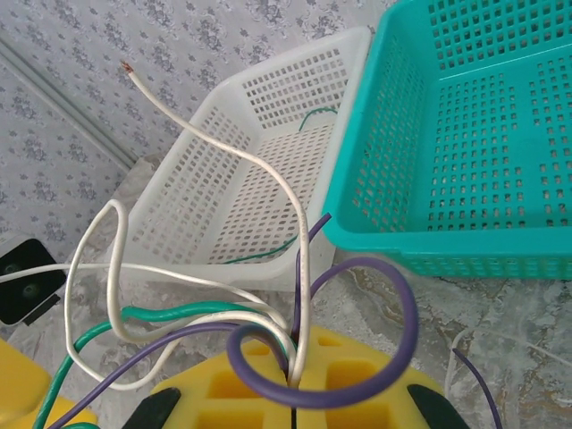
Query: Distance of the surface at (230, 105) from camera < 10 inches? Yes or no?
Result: no
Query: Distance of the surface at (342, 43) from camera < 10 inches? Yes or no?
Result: no
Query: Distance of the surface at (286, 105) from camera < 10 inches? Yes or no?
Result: no
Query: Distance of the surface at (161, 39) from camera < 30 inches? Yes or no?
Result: yes
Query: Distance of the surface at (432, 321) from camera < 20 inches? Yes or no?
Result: yes
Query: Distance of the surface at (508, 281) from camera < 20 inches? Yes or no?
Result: yes
